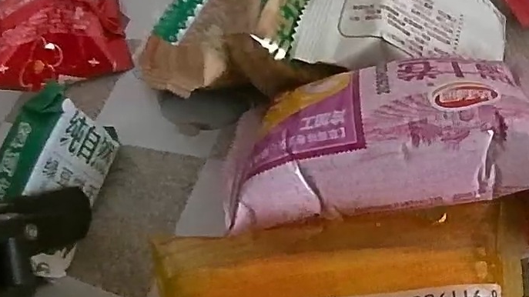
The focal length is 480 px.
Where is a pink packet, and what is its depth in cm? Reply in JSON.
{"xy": [410, 134], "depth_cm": 11.9}
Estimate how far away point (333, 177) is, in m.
0.12
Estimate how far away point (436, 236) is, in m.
0.12
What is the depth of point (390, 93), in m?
0.12
